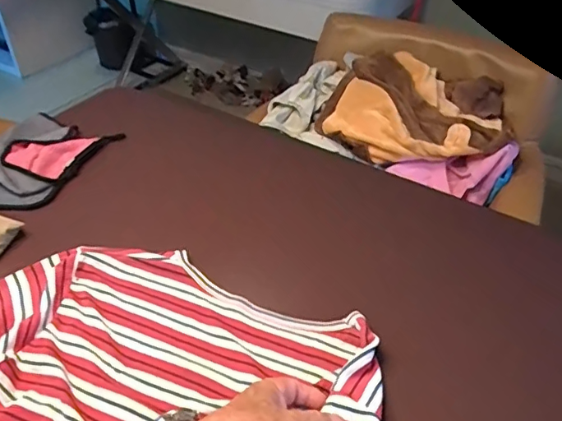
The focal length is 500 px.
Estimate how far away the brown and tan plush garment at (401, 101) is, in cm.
114.0
